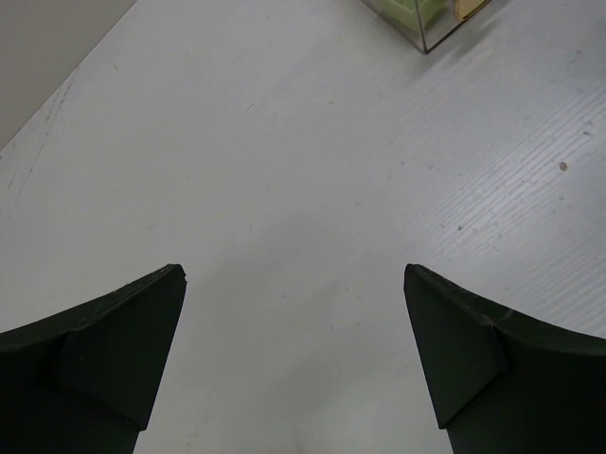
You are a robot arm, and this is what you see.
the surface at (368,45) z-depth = 12.1 in
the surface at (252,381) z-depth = 10.9 in
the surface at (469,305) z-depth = 3.8 in
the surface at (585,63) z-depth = 9.2 in
